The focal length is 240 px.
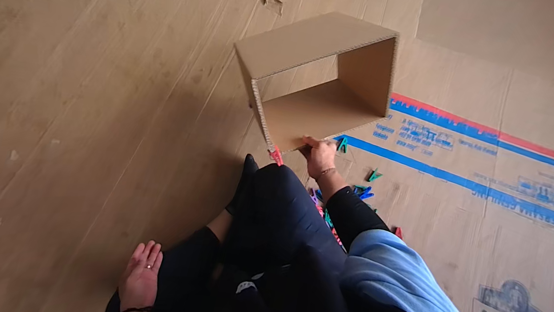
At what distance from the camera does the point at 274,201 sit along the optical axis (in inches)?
22.92

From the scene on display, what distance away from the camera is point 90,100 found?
0.863m

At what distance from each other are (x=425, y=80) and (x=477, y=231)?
0.517 meters

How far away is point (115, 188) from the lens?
0.771 m

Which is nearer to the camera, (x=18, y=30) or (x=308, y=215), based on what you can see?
(x=308, y=215)

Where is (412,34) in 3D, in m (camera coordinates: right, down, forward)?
(0.508, -0.455, 0.907)

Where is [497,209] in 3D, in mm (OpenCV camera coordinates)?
(682, 165, 748)

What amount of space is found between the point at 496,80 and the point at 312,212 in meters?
0.843

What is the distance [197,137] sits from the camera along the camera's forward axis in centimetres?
82.8

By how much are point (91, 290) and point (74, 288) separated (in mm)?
51

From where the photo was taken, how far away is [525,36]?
2.905 feet

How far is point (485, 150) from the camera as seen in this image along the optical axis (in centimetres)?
80.3

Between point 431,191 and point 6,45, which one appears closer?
point 431,191

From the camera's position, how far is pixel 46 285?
691 millimetres

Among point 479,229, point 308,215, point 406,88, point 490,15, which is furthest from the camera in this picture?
point 490,15

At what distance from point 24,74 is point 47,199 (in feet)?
1.639

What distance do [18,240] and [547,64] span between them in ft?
5.906

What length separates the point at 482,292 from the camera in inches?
26.98

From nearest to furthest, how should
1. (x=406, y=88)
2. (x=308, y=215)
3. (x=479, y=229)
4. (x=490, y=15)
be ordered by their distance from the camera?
(x=308, y=215)
(x=479, y=229)
(x=406, y=88)
(x=490, y=15)

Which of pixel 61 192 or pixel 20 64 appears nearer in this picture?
pixel 61 192

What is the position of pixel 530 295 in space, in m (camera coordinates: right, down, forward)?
(0.711, 0.390, 0.679)

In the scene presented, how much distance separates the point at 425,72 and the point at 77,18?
1344 millimetres

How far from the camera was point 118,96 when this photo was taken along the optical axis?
868mm
